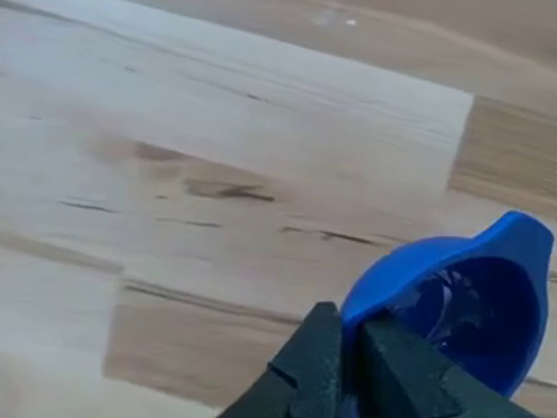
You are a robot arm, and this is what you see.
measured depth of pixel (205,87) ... 7 inches.
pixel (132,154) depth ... 7 inches.
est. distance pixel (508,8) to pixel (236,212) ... 4 inches.
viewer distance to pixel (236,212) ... 7 inches.
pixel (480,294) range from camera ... 5 inches.
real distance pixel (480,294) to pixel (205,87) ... 4 inches.
